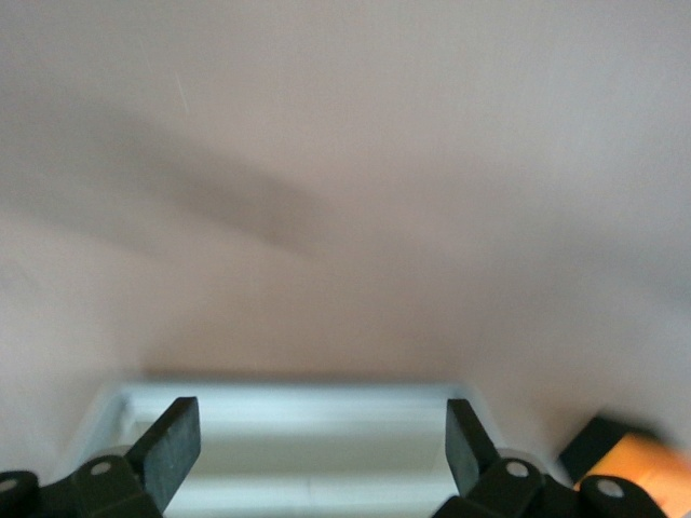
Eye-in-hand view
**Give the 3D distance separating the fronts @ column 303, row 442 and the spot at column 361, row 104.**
27 centimeters

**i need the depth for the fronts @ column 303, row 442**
34 centimeters

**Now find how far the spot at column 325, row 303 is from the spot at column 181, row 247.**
10 centimeters

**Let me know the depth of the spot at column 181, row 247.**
27 centimeters

